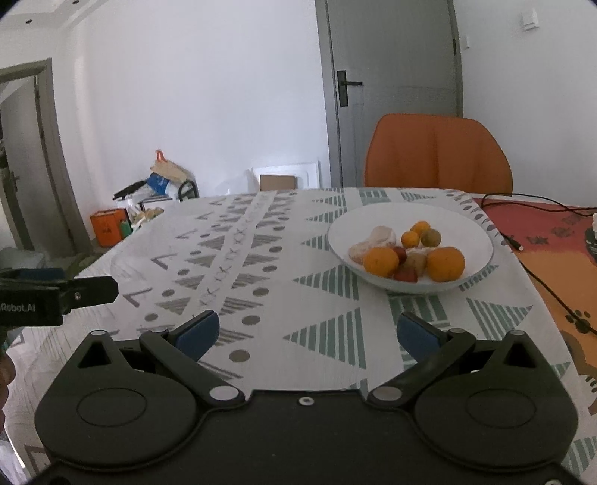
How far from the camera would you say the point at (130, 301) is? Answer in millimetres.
300
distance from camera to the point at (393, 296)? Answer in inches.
10.8
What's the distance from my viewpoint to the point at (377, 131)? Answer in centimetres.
73.0
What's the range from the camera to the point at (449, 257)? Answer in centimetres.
26.1
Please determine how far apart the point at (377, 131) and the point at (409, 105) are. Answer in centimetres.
98.2
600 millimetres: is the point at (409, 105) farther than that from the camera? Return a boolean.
true
